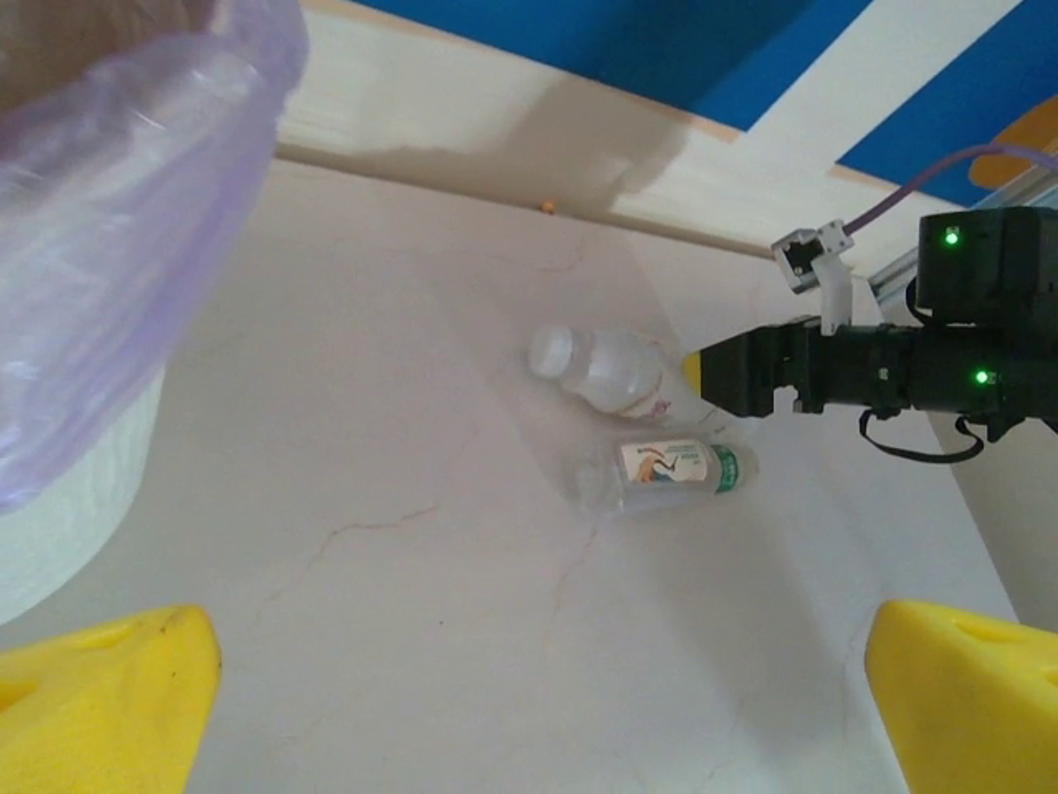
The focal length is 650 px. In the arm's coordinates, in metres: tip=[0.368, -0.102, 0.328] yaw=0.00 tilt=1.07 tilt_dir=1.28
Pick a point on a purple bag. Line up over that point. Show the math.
Purple bag: at (116, 215)
Spot straight below the gripper: (259, 746)
Gap right in the image ~ -0.073 m
Gap up in the image ~ 0.061 m
Image right, in the arm's axes = (cos(yaw), sin(yaw)) = (cos(0.00), sin(0.00)) = (1.000, 0.000)
Image up, in the arm's axes = (-sin(yaw), cos(yaw)) = (0.000, 1.000)
Move = gap right * image right + gap up * image up = -0.073 * (1.000, 0.000) + 0.061 * (0.000, 1.000) = (-0.073, 0.061) m
Target = tip + move = (0.368, -0.102) + (-0.073, 0.061) = (0.295, -0.041) m
Length of the move = sqrt((-0.073)**2 + 0.061**2) = 0.095 m
Lined up to begin with (within 0.02 m)? 0.095 >= 0.02, so no
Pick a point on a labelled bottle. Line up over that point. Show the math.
Labelled bottle: at (670, 468)
Spot straight below the gripper: (259, 746)
Gap right in the image ~ 0.235 m
Gap up in the image ~ 0.179 m
Image right, in the arm's axes = (cos(yaw), sin(yaw)) = (cos(0.00), sin(0.00)) = (1.000, 0.000)
Image up, in the arm's axes = (-sin(yaw), cos(yaw)) = (0.000, 1.000)
Move = gap right * image right + gap up * image up = 0.235 * (1.000, 0.000) + 0.179 * (0.000, 1.000) = (0.235, 0.179) m
Target = tip + move = (0.368, -0.102) + (0.235, 0.179) = (0.603, 0.077) m
Length of the move = sqrt(0.235**2 + 0.179**2) = 0.295 m
Lined up to begin with (within 0.02 m)? 0.295 >= 0.02, so no
